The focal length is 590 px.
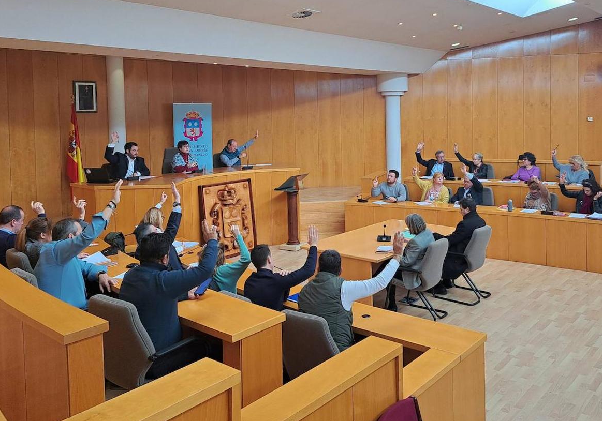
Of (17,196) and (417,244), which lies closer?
(417,244)

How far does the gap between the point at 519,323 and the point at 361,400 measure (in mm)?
3968

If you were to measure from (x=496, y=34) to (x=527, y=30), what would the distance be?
626 mm

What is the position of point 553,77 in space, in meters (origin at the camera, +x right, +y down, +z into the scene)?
(5.44, -2.86, 12.71)

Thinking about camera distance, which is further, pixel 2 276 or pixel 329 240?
pixel 329 240

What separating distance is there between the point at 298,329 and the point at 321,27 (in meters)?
7.91

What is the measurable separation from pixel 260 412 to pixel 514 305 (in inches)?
196

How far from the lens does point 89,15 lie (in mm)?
7617

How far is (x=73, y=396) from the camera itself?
2283 mm

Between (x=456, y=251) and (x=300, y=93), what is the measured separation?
308 inches

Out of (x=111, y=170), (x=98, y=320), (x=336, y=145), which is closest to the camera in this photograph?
(x=98, y=320)

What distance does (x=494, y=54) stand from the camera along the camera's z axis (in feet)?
43.5

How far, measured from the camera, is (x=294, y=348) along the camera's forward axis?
364 cm

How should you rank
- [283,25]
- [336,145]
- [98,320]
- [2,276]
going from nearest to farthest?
[98,320] → [2,276] → [283,25] → [336,145]

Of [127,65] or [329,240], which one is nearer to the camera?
[329,240]

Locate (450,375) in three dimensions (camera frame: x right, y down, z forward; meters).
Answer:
(0.84, 0.94, 3.33)

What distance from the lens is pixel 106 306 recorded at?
318cm

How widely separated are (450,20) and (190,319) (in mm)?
8951

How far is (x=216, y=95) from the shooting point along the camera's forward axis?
41.1 feet

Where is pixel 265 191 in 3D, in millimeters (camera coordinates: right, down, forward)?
(-564, -311, 9438)

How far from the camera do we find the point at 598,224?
25.1ft

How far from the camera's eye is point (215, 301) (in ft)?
11.8

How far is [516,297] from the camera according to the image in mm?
6830
